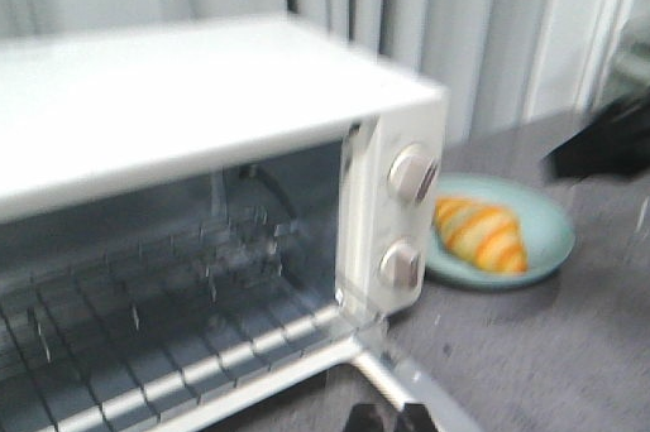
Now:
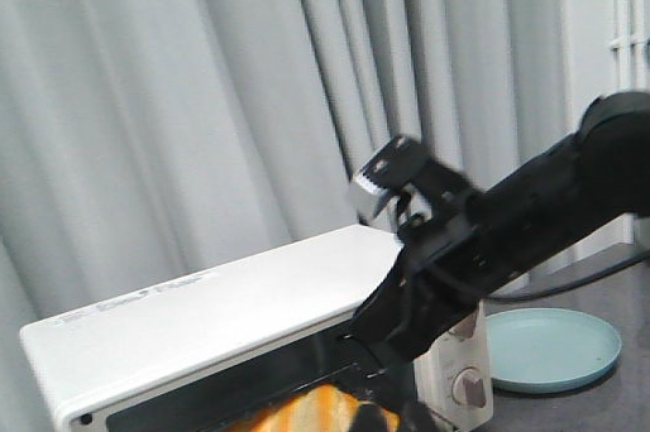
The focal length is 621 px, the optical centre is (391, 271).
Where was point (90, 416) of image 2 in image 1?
out of view
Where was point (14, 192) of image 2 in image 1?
out of view
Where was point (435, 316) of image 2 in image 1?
moved
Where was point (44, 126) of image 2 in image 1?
out of view
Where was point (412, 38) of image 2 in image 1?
out of view
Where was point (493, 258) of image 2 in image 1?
moved
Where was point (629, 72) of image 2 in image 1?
out of view
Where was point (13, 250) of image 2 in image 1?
out of view
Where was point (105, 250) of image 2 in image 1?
out of view
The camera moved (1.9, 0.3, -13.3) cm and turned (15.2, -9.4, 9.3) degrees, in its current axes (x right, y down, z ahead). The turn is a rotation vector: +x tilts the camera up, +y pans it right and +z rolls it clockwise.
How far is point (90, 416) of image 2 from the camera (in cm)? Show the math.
Same point in image 1: out of view, so can't triangulate
Estimated depth ≈ 39.9 cm
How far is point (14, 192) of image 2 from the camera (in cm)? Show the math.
Same point in image 1: out of view, so can't triangulate
Estimated depth ≈ 59.8 cm
